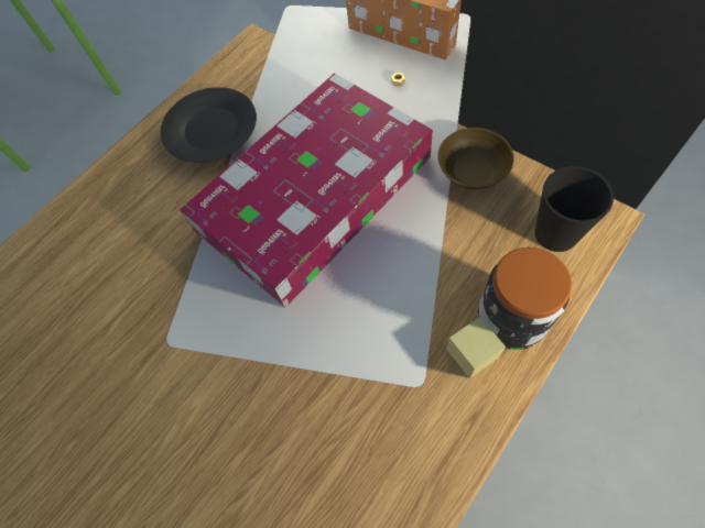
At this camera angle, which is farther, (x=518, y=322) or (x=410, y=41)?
(x=410, y=41)

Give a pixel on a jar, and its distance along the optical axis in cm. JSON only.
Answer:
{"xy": [524, 296], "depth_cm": 51.0}

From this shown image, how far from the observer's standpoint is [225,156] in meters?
0.747

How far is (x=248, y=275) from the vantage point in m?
0.664

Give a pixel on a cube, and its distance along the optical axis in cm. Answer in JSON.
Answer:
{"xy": [475, 347], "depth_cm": 56.2}

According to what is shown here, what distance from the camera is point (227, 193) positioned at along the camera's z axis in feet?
2.176

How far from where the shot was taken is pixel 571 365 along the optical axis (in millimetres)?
1185

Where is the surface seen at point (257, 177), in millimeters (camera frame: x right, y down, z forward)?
(-125, -114, 670)

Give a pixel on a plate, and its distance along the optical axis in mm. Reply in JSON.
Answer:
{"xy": [208, 124], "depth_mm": 794}

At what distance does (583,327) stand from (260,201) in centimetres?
91.1

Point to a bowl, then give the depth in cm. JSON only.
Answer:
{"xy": [475, 157], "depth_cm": 72.3}

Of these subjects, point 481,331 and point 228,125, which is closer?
point 481,331

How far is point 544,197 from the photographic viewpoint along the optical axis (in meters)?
0.584

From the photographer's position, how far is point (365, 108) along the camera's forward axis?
2.324 ft

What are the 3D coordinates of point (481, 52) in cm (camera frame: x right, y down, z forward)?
(25.8, -42.3, 101.8)

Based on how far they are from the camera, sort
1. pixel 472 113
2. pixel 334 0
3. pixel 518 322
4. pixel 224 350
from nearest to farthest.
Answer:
1. pixel 518 322
2. pixel 224 350
3. pixel 472 113
4. pixel 334 0

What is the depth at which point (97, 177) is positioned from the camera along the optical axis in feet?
2.532

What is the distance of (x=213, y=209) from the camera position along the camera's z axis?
2.143 feet

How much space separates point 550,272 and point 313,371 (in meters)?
0.290

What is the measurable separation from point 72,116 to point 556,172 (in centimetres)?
164.0

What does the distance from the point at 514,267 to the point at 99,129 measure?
155.7cm
